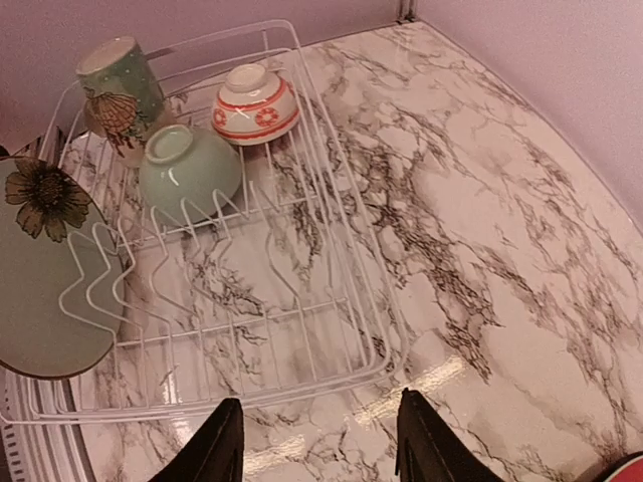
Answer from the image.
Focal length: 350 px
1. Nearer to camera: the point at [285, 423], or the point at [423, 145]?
point at [285, 423]
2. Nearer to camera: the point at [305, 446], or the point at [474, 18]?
point at [305, 446]
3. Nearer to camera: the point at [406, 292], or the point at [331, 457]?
point at [331, 457]
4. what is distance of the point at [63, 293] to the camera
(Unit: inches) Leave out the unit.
9.4
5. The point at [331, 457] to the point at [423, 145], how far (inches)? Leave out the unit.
14.0
